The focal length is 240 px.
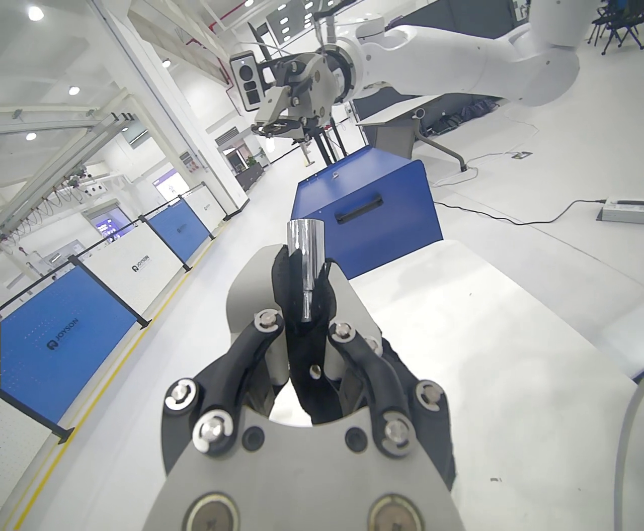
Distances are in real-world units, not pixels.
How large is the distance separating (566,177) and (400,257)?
5.647ft

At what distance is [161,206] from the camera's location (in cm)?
442.5

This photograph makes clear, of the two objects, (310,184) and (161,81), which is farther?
(161,81)

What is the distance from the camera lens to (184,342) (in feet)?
7.325

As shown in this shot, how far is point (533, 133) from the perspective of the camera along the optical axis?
2171mm

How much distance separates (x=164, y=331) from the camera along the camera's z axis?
2682mm

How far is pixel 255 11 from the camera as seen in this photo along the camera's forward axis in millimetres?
5839

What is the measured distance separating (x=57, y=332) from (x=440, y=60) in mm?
3378

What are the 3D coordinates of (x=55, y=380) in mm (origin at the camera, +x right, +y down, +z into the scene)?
(-2338, 1023, 2029)

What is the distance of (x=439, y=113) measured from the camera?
358.0 centimetres

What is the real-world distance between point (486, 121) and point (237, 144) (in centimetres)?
648.3

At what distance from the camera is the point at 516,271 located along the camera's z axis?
3.806ft

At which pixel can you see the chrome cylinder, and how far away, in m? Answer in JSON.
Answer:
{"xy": [305, 262], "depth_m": 0.120}

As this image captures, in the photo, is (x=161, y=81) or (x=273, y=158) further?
(x=273, y=158)

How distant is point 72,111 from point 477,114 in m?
7.427

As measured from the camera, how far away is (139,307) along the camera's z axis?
3193mm

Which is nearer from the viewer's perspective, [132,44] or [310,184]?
[310,184]

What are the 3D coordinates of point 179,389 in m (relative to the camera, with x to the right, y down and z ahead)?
(-0.039, 0.037, 0.072)
